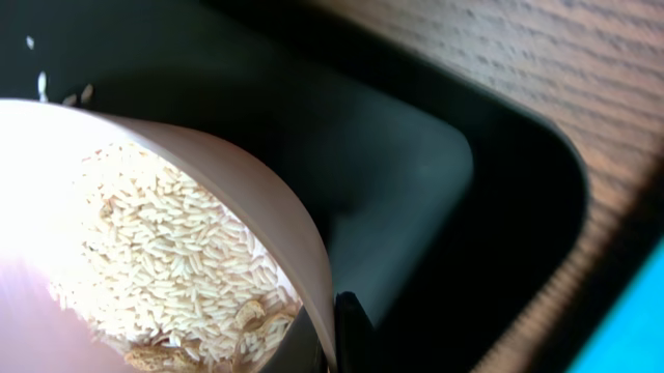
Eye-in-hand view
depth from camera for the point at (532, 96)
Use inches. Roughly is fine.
That's 4 inches.
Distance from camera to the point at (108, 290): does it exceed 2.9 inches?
Yes
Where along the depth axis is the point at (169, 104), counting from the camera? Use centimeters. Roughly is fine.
The depth is 11 centimeters.
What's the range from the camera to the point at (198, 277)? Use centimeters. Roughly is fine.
Roughly 11 centimeters.
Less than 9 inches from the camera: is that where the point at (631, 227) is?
Yes
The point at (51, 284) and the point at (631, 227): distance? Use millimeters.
Around 203 millimeters, point to point.
